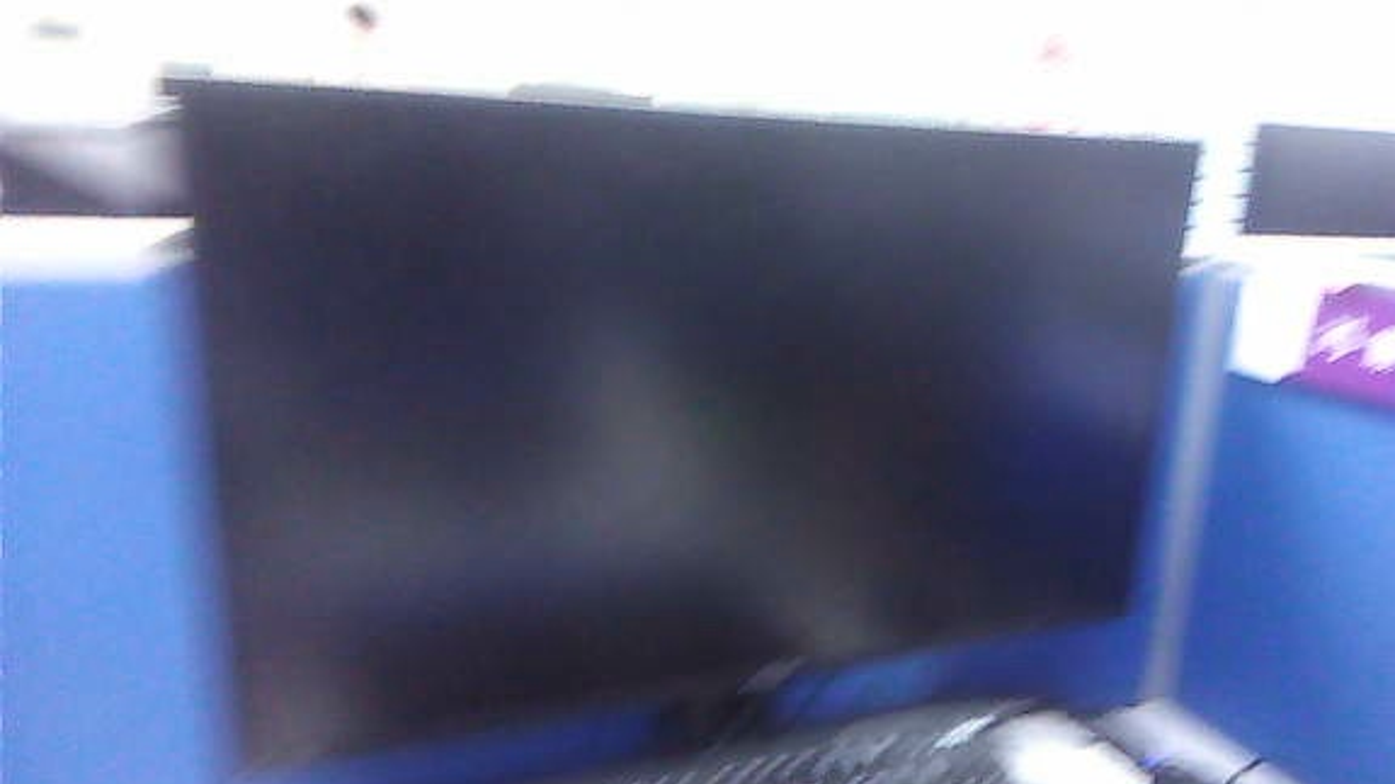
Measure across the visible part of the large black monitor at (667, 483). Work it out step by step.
Real size ≈ 34.3 cm
Edges: (655, 696), (688, 114)
Apparent size = √((688 − 655)² + (696 − 114)²) = 583 px
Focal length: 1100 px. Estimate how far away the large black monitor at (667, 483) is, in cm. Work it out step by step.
Distance from the camera = focal length × real size ÷ apparent size = 1100 × 34.3 ÷ 583 = 64.7 cm
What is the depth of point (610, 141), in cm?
56.0
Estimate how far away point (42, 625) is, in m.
0.615
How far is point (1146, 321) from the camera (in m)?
0.760
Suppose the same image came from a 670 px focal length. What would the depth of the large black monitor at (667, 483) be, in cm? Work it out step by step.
Distance from the camera = focal length × real size ÷ apparent size = 670 × 34.3 ÷ 583 = 39.4 cm
